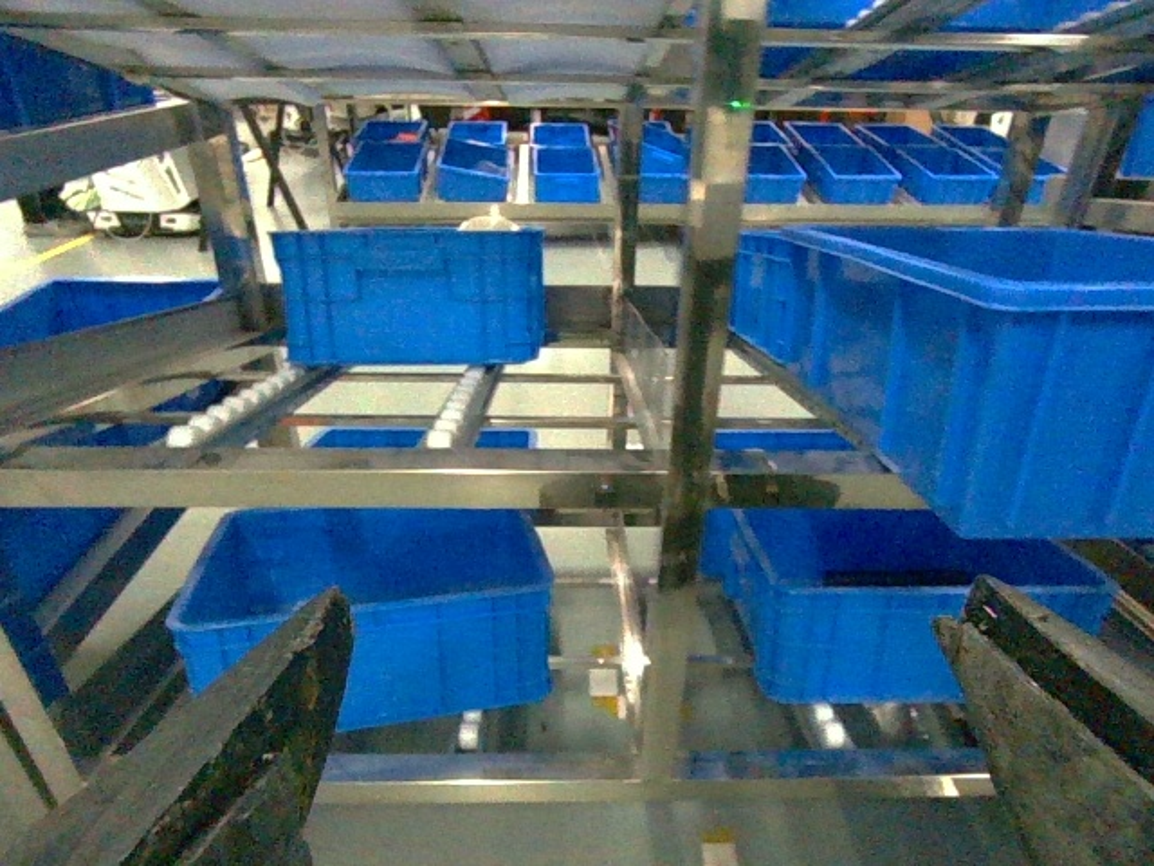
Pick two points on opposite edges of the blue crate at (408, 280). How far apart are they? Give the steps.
True size ≈ 16.0 cm
Opposite edges: (408, 228), (408, 363)
Apparent size = 363 - 228 = 135 px
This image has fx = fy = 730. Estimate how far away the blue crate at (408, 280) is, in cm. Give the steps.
Depth = focal length * true size / apparent size = 730 * 16.0 / 135 = 86.5 cm
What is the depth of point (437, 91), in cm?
100.6
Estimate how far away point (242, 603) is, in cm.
100.7
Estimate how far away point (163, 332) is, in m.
1.00
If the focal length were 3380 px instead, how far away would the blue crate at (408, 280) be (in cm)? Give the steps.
Depth = focal length * true size / apparent size = 3380 * 16.0 / 135 = 400.6 cm
